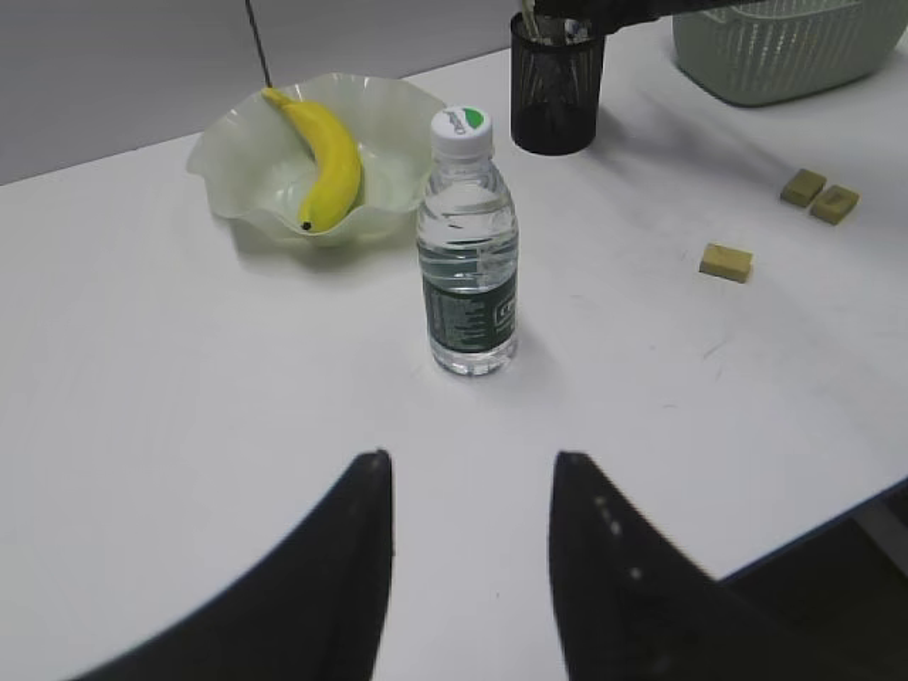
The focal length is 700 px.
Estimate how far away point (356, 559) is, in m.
0.088
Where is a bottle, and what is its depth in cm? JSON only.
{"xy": [468, 220], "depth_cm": 36.8}
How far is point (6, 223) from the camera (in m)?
0.593
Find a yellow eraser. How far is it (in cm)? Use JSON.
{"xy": [729, 263], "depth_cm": 49.6}
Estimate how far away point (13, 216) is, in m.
0.599
